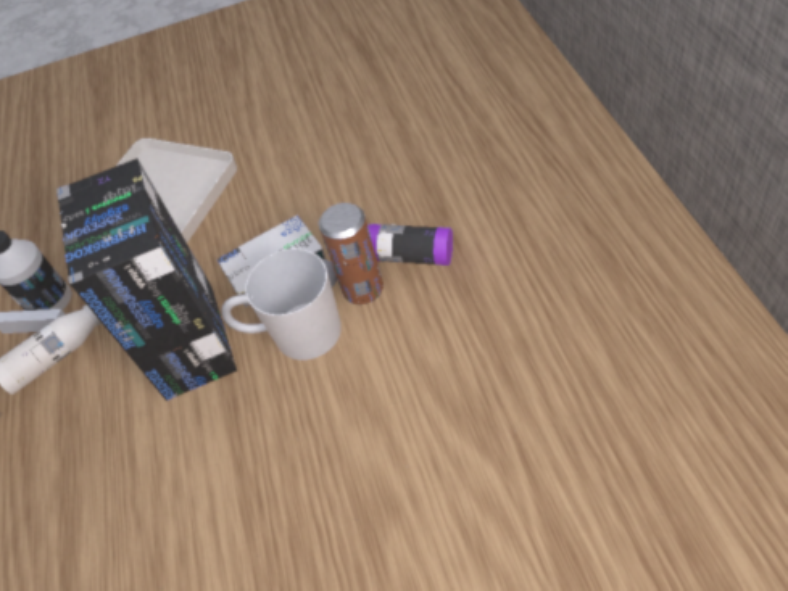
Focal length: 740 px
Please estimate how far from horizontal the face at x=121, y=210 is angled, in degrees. Roughly 0°.
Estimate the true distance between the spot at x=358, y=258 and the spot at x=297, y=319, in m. Roughly 0.101 meters.
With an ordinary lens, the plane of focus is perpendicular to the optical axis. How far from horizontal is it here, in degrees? Roughly 38°.
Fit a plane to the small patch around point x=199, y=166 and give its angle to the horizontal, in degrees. Roughly 1°.
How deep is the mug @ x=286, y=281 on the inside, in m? Roughly 0.097 meters.
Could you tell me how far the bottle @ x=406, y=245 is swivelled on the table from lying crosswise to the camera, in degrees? Roughly 12°.
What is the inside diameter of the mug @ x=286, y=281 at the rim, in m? Roughly 0.091 meters.
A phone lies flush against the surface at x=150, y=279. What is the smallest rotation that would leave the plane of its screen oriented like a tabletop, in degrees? Roughly 90°.
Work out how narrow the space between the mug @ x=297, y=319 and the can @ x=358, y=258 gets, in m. Roughly 0.014 meters.
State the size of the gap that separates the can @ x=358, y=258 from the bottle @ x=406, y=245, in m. Roughly 0.008 meters.
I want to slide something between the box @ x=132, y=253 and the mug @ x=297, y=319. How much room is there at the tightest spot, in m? Roughly 0.010 meters.
